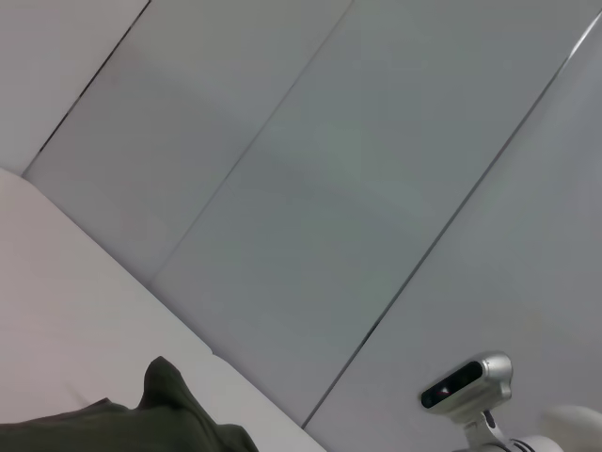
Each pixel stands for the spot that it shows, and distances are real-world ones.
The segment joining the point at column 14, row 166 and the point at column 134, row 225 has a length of 28.1 centimeters.
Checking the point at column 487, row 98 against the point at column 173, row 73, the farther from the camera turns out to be the point at column 173, row 73.
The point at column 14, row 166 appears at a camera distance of 113.3 centimeters.
